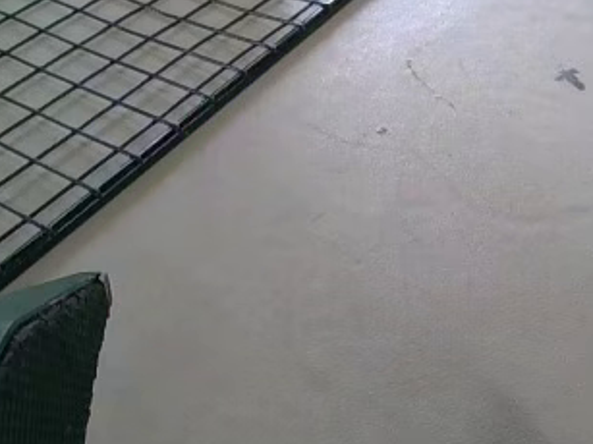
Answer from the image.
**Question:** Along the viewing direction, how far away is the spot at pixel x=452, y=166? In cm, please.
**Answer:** 16.7 cm

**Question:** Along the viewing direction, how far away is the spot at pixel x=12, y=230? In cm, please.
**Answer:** 14.7 cm

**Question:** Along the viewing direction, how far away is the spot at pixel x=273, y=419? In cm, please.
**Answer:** 12.2 cm

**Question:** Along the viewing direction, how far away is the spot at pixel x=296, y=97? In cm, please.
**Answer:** 18.1 cm

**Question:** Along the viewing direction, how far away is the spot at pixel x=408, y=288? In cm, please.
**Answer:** 14.3 cm

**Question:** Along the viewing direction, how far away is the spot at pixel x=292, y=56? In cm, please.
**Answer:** 19.3 cm

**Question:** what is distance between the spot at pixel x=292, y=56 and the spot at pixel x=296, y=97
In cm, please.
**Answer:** 1.7 cm

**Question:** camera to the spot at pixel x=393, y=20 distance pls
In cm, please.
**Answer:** 20.6 cm

